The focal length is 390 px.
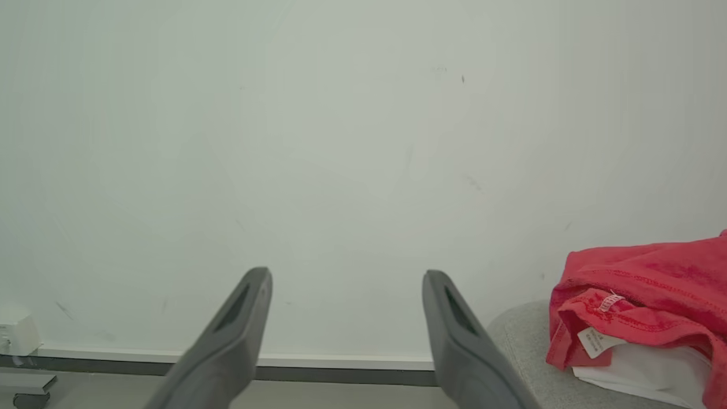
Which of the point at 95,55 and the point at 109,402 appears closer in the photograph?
the point at 95,55

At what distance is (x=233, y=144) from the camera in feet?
2.25

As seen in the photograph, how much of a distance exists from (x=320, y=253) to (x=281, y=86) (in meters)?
0.30

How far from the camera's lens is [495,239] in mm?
681

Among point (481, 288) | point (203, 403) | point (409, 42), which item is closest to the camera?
point (203, 403)

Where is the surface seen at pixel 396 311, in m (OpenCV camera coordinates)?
(0.063, 0.210, 0.743)

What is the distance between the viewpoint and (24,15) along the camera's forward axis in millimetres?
661

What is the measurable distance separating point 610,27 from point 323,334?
27.62 inches

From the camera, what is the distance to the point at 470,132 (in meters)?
0.64

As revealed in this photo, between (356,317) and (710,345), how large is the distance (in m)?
0.58

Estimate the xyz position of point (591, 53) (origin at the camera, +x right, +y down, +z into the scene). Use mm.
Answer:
(326, -215, 589)

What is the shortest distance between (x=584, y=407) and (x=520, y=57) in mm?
488

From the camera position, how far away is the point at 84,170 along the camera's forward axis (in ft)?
2.39

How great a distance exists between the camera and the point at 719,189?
61.6 centimetres

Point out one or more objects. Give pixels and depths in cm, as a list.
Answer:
- jersey [699,313]: 25.3 cm

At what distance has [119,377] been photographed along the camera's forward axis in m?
0.85

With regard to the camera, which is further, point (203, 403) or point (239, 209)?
point (239, 209)

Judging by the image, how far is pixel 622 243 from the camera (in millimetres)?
658
